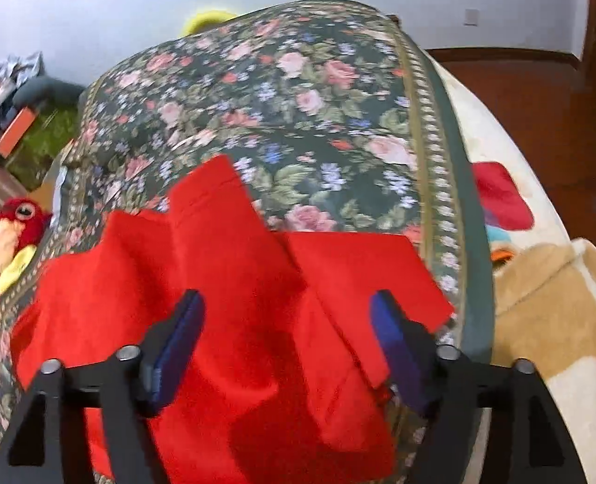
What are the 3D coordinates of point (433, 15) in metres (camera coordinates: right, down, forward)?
(0.665, -1.052, 0.923)

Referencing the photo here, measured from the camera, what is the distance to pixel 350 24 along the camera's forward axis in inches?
15.47

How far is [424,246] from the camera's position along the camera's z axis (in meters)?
0.21

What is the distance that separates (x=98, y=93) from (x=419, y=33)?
1.37 meters

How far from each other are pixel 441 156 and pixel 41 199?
107.6 cm

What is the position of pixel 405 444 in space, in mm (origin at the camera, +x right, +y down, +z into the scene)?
(73, 136, 147)

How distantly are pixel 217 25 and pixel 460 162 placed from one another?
0.63 meters

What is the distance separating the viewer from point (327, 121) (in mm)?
344

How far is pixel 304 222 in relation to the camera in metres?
0.24

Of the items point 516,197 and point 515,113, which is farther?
point 515,113

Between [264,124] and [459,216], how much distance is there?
26.4cm

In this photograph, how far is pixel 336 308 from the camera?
0.17m

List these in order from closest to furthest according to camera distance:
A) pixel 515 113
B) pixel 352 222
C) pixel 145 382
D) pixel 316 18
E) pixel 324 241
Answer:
pixel 145 382
pixel 324 241
pixel 352 222
pixel 316 18
pixel 515 113

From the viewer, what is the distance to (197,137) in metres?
0.32

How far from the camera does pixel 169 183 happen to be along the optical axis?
28.7 cm

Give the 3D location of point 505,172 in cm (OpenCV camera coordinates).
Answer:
(23.9, -7.4, 25.7)

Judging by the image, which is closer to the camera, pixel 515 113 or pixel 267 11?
pixel 267 11

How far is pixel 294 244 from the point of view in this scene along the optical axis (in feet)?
0.67

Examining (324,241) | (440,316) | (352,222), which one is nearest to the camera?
(440,316)

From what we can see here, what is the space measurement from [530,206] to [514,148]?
0.10 metres

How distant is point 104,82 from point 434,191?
0.69 m

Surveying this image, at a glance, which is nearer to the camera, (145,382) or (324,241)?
(145,382)

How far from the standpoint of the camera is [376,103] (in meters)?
0.34
